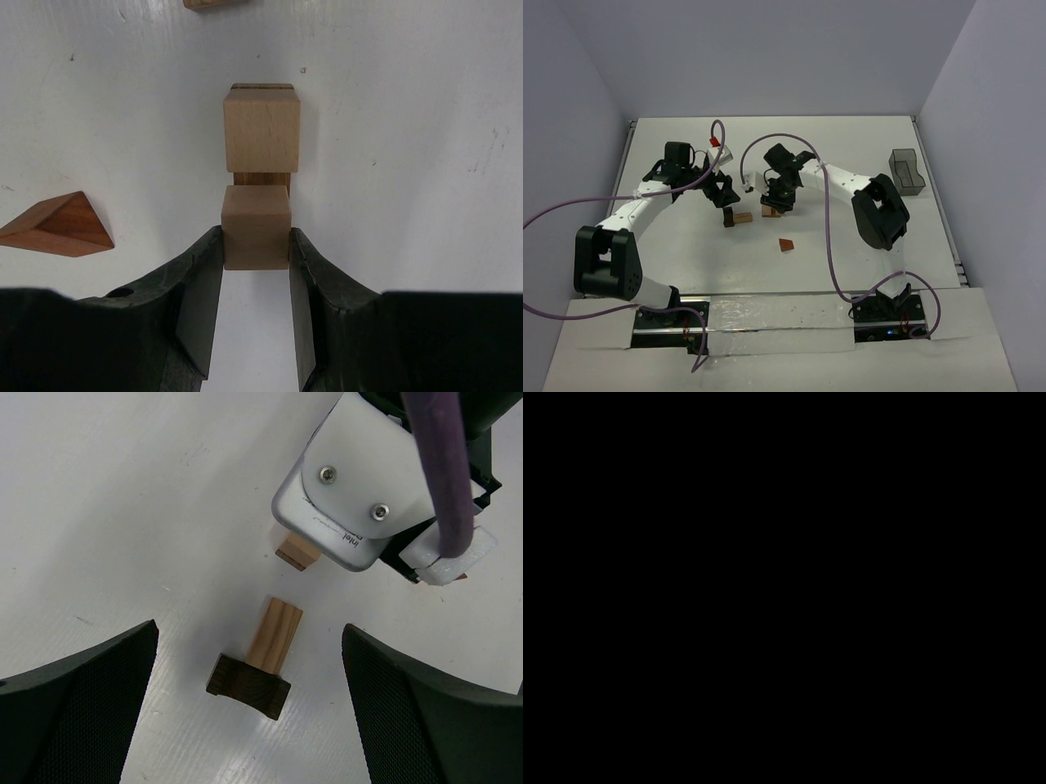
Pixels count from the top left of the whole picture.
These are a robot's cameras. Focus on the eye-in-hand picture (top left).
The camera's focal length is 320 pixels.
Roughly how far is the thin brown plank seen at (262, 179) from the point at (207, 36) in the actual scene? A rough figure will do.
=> about 7 cm
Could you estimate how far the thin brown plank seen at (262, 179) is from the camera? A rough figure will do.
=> about 15 cm
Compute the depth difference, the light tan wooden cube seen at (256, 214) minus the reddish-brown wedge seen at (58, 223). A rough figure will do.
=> about -3 cm
